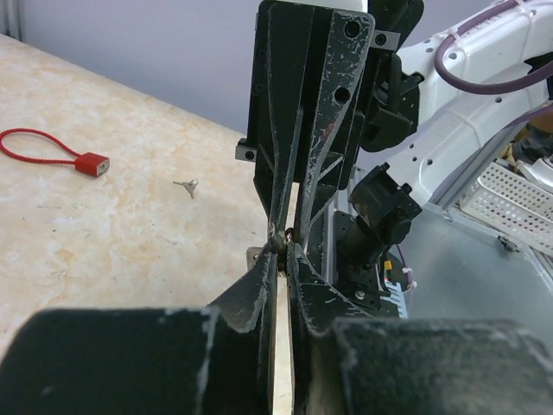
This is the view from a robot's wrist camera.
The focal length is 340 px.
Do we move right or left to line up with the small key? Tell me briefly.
Aligning the TCP with the small key requires a shift to the left.

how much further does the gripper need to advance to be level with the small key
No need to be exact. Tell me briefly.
To be level with the small key, the gripper must still advance 283 mm.

